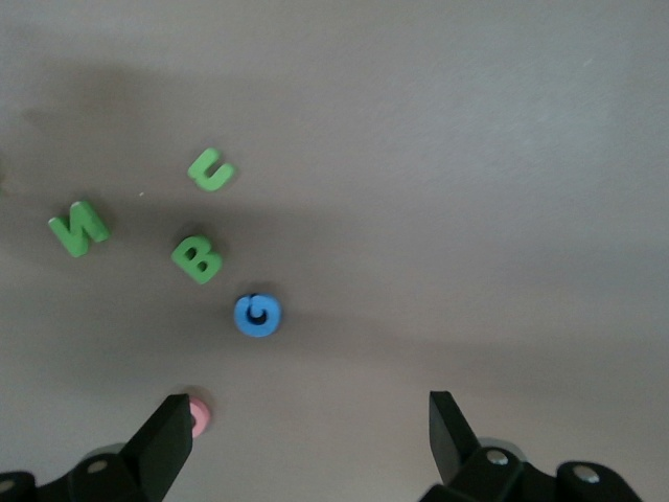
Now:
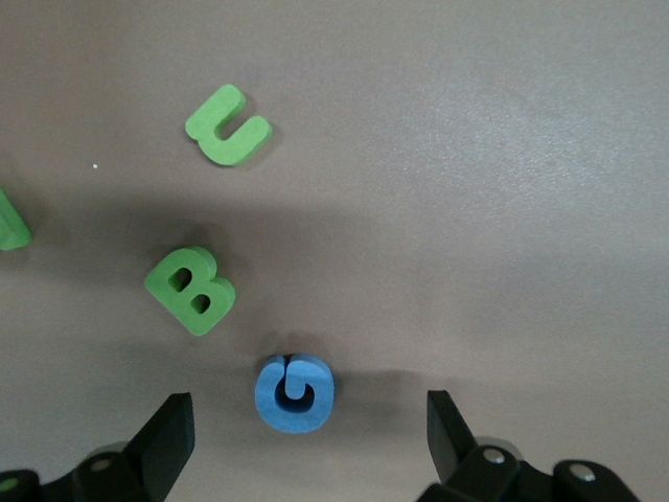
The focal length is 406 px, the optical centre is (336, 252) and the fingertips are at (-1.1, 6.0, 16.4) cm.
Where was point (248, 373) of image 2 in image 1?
[230, 304]
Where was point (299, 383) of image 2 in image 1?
[258, 308]
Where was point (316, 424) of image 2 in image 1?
[268, 331]
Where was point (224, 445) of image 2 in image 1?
[217, 346]
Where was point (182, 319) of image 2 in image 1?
[192, 275]
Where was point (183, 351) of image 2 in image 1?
[194, 294]
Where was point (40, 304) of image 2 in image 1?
[115, 271]
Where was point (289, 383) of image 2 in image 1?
[252, 308]
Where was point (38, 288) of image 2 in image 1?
[113, 262]
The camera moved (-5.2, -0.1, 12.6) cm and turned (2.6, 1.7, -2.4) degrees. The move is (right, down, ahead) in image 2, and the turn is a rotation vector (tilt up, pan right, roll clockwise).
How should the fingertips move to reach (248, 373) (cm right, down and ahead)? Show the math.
In image 1: (230, 304)
Lens distortion: small
Without the rotation = (230, 304) rotated by (-2.6, -1.7, 2.4) degrees = (214, 319)
Disparity in y = 319 − 373 = -54 px
Pixels from centre = 319 − 252 = 67 px
Depth = (focal length × move down − pixels from centre × move ahead) / disparity = (406 × (-0.1) − 67 × 12.6) / (-54) = (-40.6 − 844.2) / (-54) = -884.8 / (-54) = 16.4 cm
Right of the camera = (x − centre x) × depth / focal length = (248 − 336) × 16.4 / 406 = -3.6 cm
Down from the camera = (y − centre y) × depth / focal length = (373 − 252) × 16.4 / 406 = 4.9 cm
Offset = (right, down, depth) − fingertips = (-3.6, 4.9, 16.4) − (-1.1, 6.0, 16.4) = (-2.5, -1.1, 0.0) cm
If I closed now, would that point be between the fingertips? maybe
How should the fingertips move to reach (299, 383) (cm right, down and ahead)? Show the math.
In image 1: (258, 308)
Lens distortion: small
Without the rotation = (258, 308) rotated by (-2.6, -1.7, 2.4) degrees = (242, 324)
Disparity in y = 324 − 383 = -59 px
Pixels from centre = 324 − 252 = 72 px
Depth = (focal length × move down − pixels from centre × move ahead) / disparity = (406 × (-0.1) − 72 × 12.6) / (-59) = (-40.6 − 907.2) / (-59) = -947.8 / (-59) = 16.1 cm
Right of the camera = (x − centre x) × depth / focal length = (299 − 336) × 16.1 / 406 = -1.5 cm
Down from the camera = (y − centre y) × depth / focal length = (383 − 252) × 16.1 / 406 = 5.2 cm
Offset = (right, down, depth) − fingertips = (-1.5, 5.2, 16.1) − (-1.1, 6.0, 16.4) = (-0.4, -0.8, -0.3) cm
If I closed now, would that point be between the fingertips? yes
